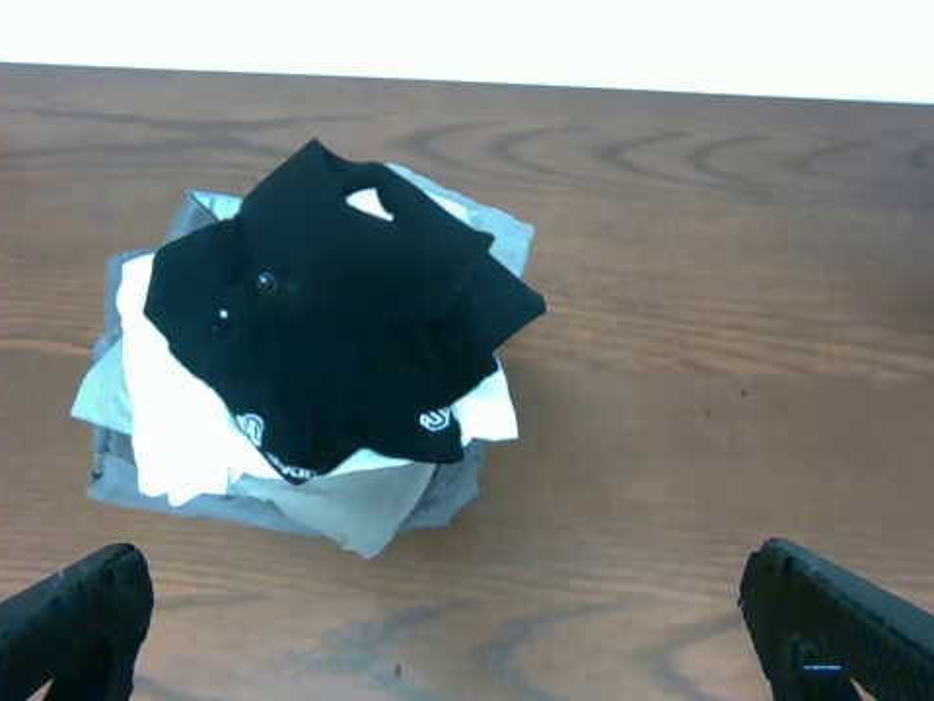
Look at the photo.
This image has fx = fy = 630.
the black garment real width	7.7 inches
the black garment distance from viewpoint	14.6 inches
